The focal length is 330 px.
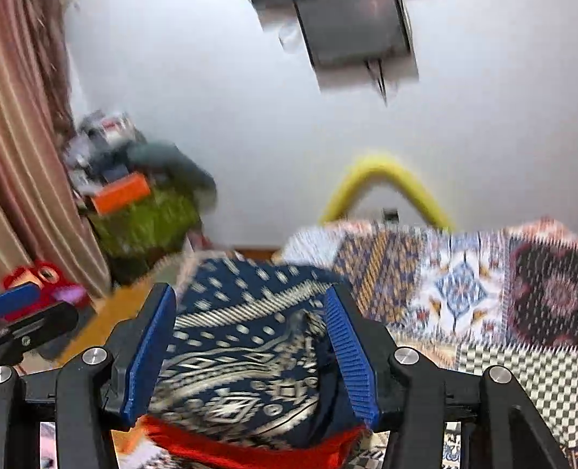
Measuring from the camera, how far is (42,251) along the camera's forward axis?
136.5cm

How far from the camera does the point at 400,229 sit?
2.051ft

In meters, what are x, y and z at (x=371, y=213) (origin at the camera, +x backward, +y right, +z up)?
(-1.392, 0.350, 0.085)

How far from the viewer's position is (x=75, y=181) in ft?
4.552

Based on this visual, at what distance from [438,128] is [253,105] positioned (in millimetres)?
749

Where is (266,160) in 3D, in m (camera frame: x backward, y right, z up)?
(-1.445, -0.095, 0.324)

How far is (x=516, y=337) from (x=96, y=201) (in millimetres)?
1507

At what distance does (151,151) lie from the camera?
4.357 feet

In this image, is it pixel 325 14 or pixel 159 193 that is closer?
pixel 325 14

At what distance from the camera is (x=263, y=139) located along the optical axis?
4.566ft

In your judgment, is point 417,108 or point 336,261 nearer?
point 336,261

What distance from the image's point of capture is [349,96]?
1154 mm

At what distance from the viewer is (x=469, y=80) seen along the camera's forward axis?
0.944 m

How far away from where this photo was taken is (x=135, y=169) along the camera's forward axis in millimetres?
1316

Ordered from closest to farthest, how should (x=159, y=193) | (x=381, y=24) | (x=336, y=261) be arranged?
1. (x=336, y=261)
2. (x=381, y=24)
3. (x=159, y=193)

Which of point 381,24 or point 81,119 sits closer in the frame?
point 381,24

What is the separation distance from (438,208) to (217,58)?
1.107 meters

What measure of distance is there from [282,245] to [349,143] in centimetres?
64.3

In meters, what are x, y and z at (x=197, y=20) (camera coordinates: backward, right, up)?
(-1.174, -0.368, 0.910)

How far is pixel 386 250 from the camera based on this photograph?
59.5 centimetres

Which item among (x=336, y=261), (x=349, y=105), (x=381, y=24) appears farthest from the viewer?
(x=349, y=105)

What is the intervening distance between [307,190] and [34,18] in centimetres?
183.4

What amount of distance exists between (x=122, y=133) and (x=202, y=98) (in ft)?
1.353
